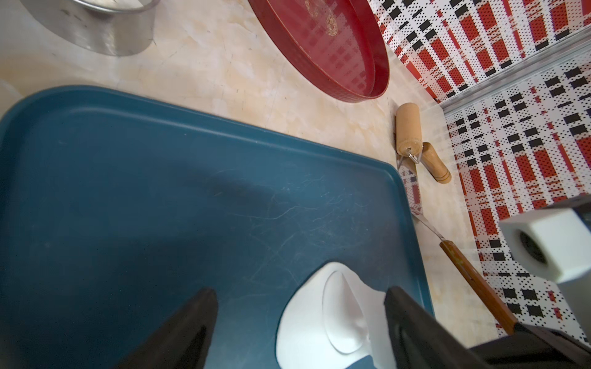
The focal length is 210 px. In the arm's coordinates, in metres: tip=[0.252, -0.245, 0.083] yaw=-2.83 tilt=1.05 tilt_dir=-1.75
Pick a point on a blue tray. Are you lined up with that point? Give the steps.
Blue tray: pixel (157, 200)
Going straight down, the gripper lands at: (240, 291)
Error right in the image ≈ -0.060 m
Error up in the image ≈ 0.050 m
Image right, in the arm's axes = (cos(yaw), sin(yaw)) = (cos(-2.83), sin(-2.83)) = (-0.952, -0.307)
Image up, in the arm's axes = (-sin(yaw), cos(yaw)) = (0.307, -0.952)
Move = error right * image right + error up * image up = -0.060 * (-0.952, -0.307) + 0.050 * (0.307, -0.952) = (0.072, -0.029) m
New position = tip + move = (0.252, -0.245) + (0.072, -0.029) = (0.324, -0.274) m
Length of the move = sqrt(0.072^2 + (-0.029)^2) = 0.078 m
Lined up (within 0.02 m)? 0.078 >= 0.02, so no
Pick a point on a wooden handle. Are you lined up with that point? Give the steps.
Wooden handle: pixel (497, 308)
Going straight down, the gripper lands at: (240, 291)
Error right in the image ≈ 0.278 m
Error up in the image ≈ -0.024 m
Image right, in the arm's axes = (cos(yaw), sin(yaw)) = (cos(-2.83), sin(-2.83)) = (-0.952, -0.307)
Image up, in the arm's axes = (-sin(yaw), cos(yaw)) = (0.307, -0.952)
Move = error right * image right + error up * image up = 0.278 * (-0.952, -0.307) + (-0.024) * (0.307, -0.952) = (-0.272, -0.062) m
New position = tip + move = (0.252, -0.245) + (-0.272, -0.062) = (-0.020, -0.307) m
Length of the move = sqrt((-0.272)^2 + (-0.062)^2) = 0.279 m
Lined up (within 0.02 m)? 0.279 >= 0.02, so no
